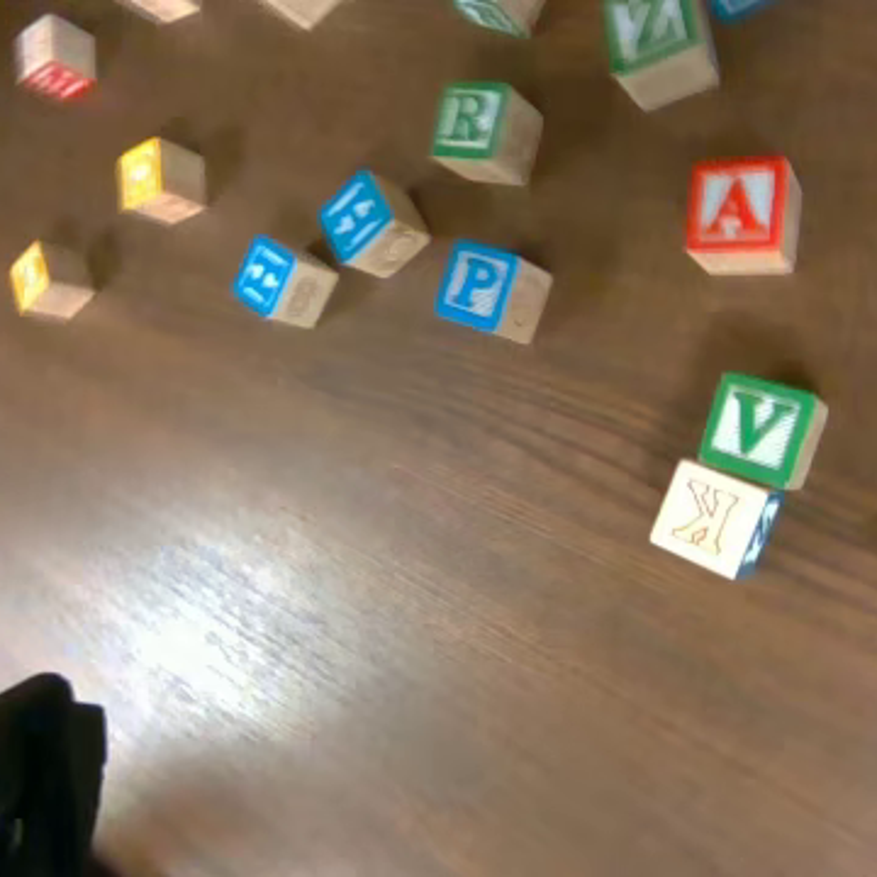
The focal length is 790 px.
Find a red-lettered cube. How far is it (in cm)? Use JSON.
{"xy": [52, 40], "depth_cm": 46.5}
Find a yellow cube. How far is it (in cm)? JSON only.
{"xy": [162, 171], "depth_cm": 40.7}
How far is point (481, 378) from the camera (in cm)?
33.7
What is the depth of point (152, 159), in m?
0.41
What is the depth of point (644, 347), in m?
0.30
